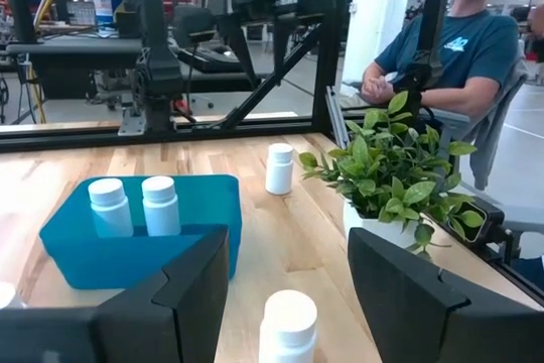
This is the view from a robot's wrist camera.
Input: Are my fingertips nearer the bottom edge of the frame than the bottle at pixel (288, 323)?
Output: no
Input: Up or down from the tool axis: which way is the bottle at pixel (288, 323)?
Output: down
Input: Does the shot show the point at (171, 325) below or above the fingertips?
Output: below
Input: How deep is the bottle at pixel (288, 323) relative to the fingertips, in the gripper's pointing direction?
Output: 73 mm
